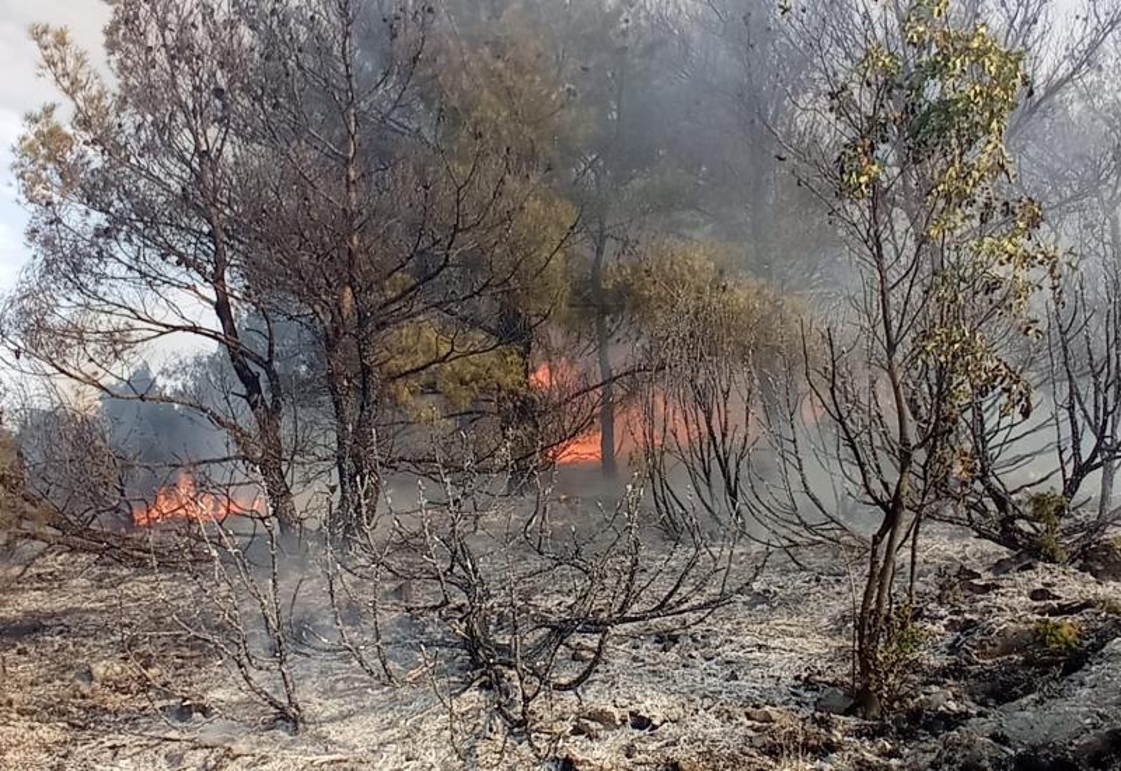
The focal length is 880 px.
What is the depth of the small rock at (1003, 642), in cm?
550.0
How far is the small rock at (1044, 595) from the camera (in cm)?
633.0
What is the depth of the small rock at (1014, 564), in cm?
752.7
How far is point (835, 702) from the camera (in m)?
5.016
